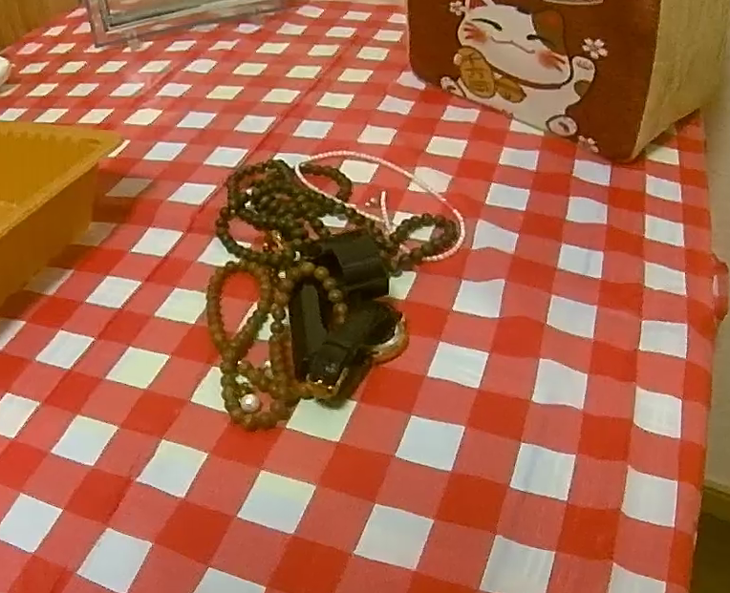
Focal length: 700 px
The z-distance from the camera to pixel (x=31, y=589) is 27.5 cm.
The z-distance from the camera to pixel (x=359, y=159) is 54.0 cm.
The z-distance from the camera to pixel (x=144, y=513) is 30.9 cm.
